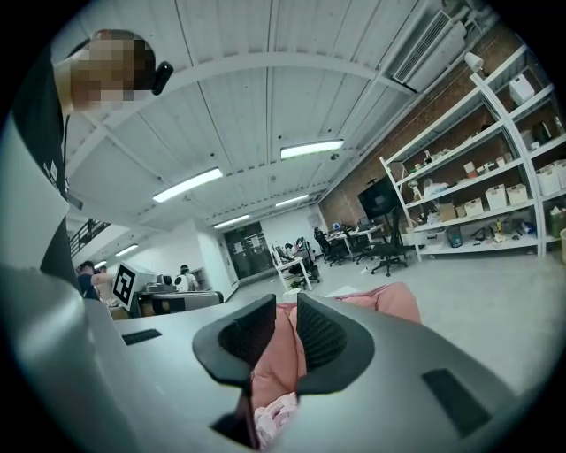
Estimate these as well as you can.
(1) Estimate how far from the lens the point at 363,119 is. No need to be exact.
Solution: approx. 217cm
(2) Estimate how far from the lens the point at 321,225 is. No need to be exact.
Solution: approx. 567cm
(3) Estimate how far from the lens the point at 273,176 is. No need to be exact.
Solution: approx. 367cm
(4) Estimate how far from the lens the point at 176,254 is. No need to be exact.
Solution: approx. 353cm
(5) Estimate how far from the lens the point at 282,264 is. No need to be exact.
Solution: approx. 295cm
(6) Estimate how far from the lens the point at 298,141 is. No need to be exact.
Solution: approx. 250cm
